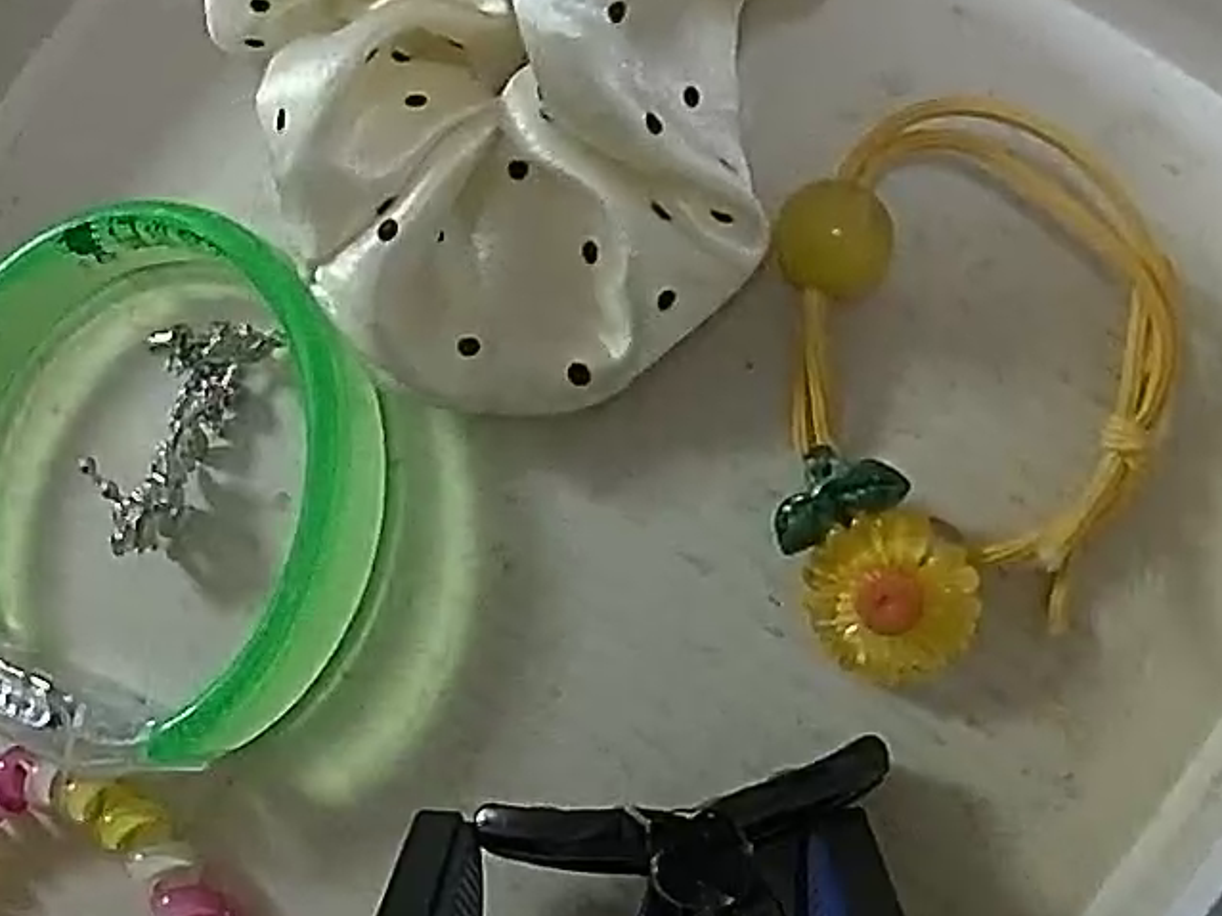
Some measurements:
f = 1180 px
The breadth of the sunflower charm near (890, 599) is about two centimetres.
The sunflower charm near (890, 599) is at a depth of twelve centimetres.
